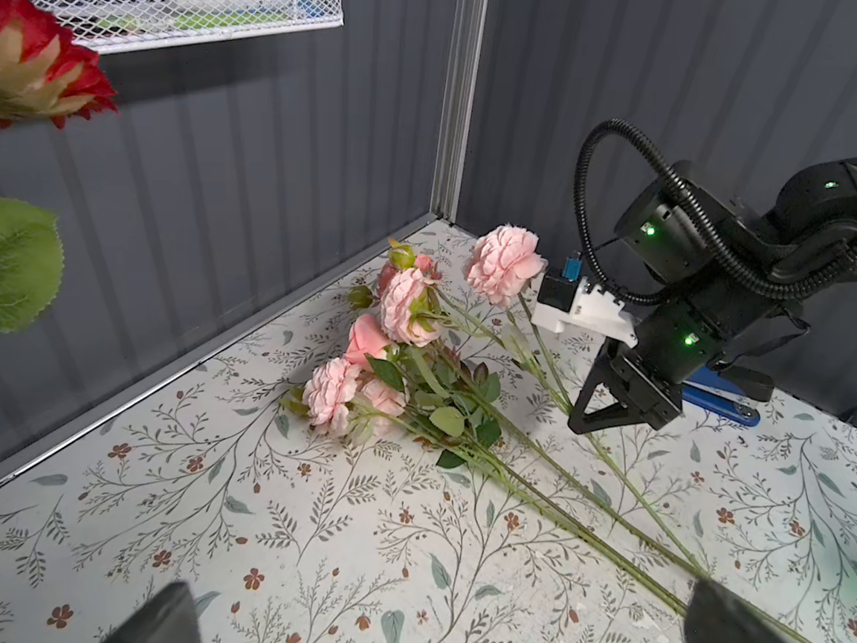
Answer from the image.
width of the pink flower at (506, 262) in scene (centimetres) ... 7
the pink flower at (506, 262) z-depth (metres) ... 0.45
